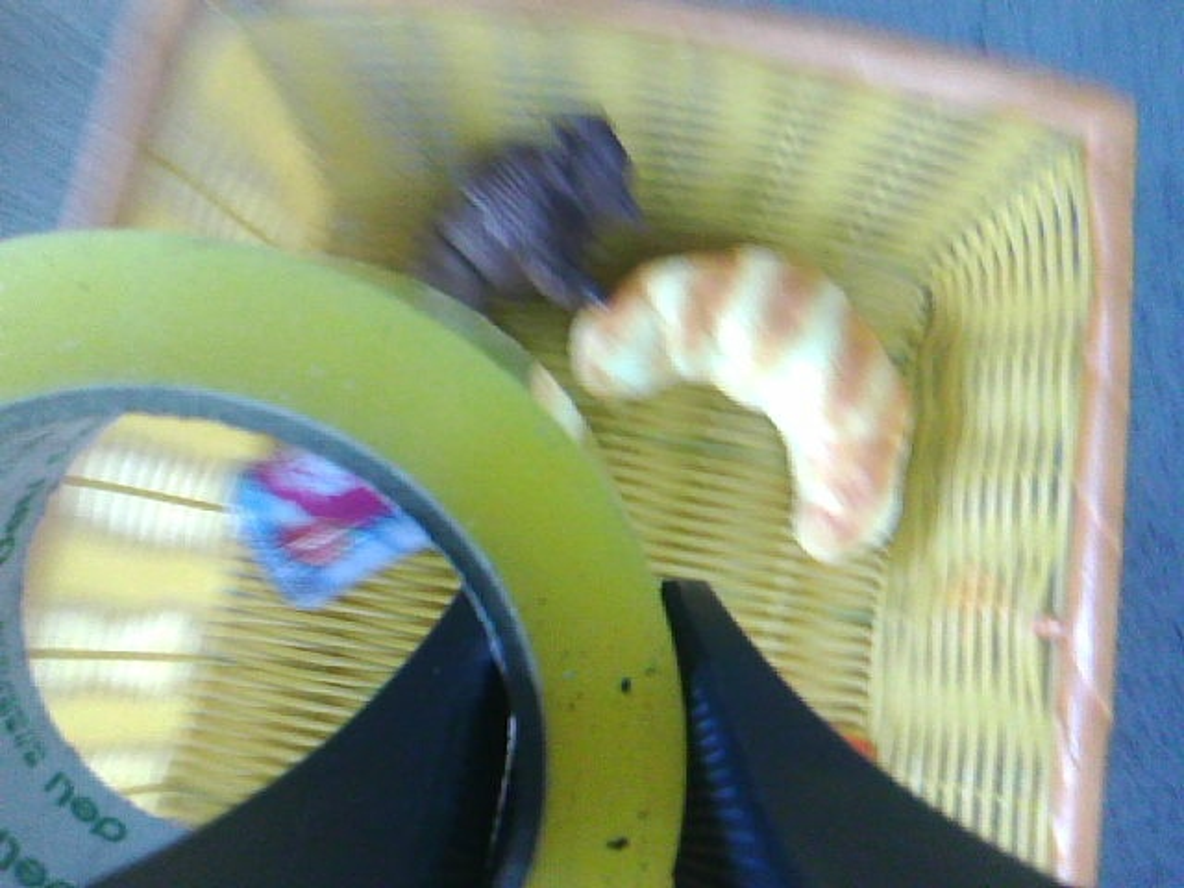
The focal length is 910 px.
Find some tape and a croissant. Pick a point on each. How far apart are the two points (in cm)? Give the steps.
Tape: at (330, 359), depth ≈ 8.8 cm
Croissant: at (746, 322), depth ≈ 28.2 cm
Offset across the image ≈ 7.9 cm
Depth offset = 28.2 − 8.8 = 19.4 cm
Distance = √(offset across the image² + depth offset²) = √(7.9² + 19.4²) = 20.9 cm
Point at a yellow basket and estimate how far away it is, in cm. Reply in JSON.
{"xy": [955, 185], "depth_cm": 29.6}
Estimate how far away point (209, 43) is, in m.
0.27
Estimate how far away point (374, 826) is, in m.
0.06
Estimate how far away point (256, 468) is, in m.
0.26
